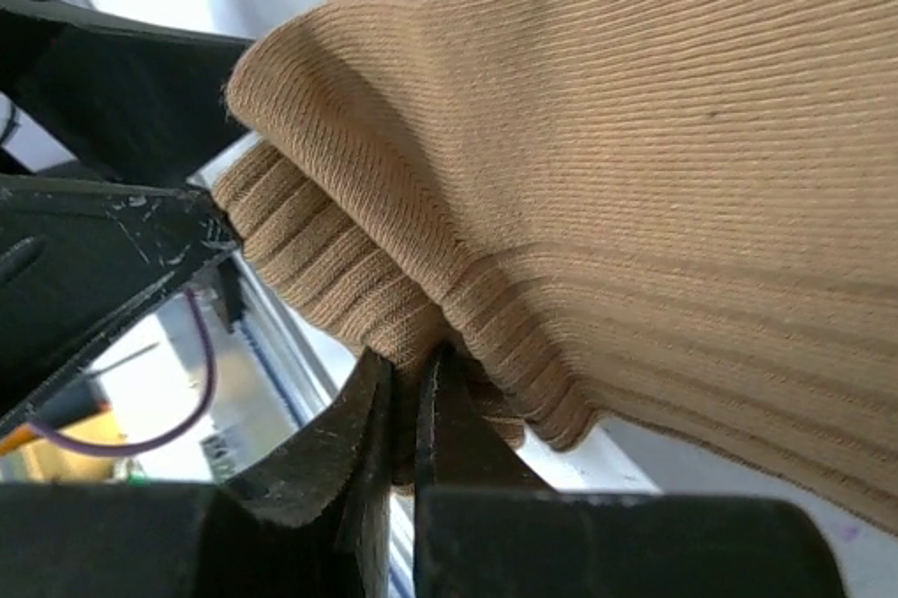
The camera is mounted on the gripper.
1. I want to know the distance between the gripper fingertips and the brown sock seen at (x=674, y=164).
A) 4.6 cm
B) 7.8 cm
B
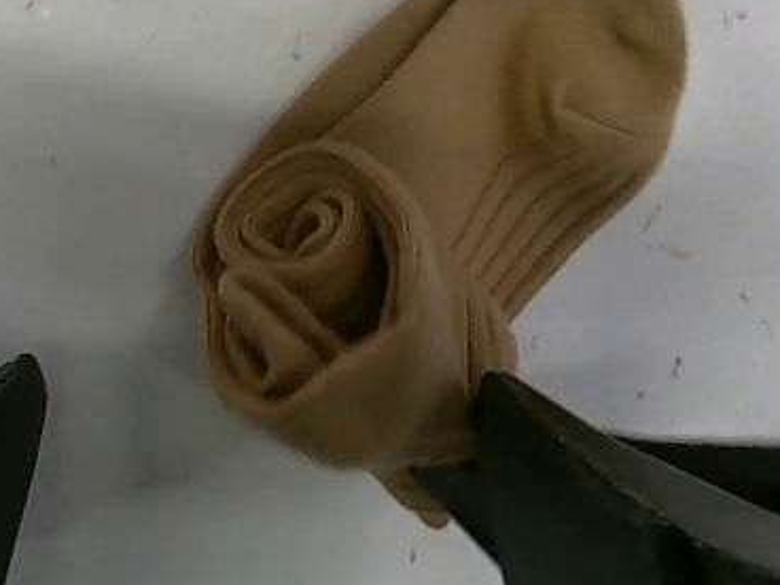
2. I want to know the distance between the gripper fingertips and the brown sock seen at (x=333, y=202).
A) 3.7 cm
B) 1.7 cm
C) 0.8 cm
A
